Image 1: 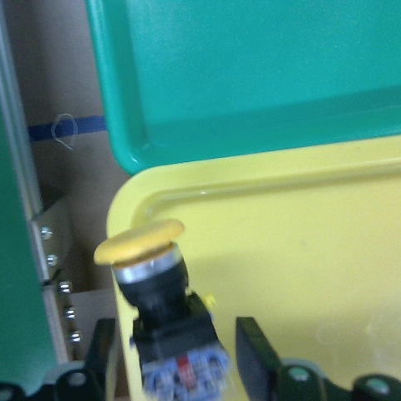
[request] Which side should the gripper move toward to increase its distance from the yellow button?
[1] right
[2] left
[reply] [1] right
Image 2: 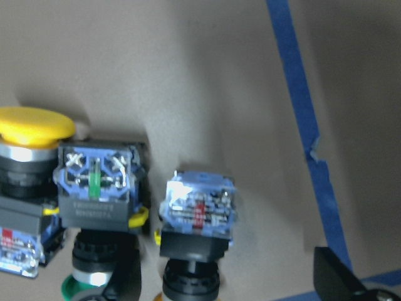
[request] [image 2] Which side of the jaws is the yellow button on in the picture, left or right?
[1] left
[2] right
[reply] [1] left
